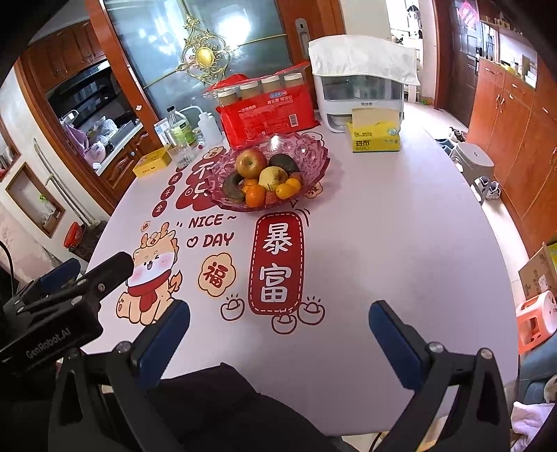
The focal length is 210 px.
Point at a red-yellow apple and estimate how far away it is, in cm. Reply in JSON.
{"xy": [250, 162], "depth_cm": 43.0}
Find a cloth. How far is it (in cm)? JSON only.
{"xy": [329, 60], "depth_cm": 37.3}
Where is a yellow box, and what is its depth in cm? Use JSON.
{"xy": [159, 159], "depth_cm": 68.6}
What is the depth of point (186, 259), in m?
0.42
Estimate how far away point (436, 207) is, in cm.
35.7
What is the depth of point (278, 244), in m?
0.40
